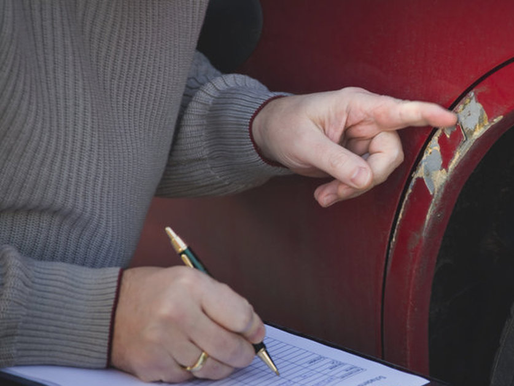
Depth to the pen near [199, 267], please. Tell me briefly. The pen near [199, 267] is at a depth of 37.5 inches.
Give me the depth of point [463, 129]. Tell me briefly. The depth of point [463, 129] is 36.6 inches.
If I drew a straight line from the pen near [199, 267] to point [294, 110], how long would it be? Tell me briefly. distance from the pen near [199, 267] to point [294, 110] is roughly 5.5 inches
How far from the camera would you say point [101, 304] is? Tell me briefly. Seen from the camera, point [101, 304] lies at a depth of 36.8 inches.
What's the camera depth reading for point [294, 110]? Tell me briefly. The distance from the camera to point [294, 110] is 39.2 inches.
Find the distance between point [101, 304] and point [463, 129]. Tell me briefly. distance from point [101, 304] to point [463, 129] is roughly 11.2 inches
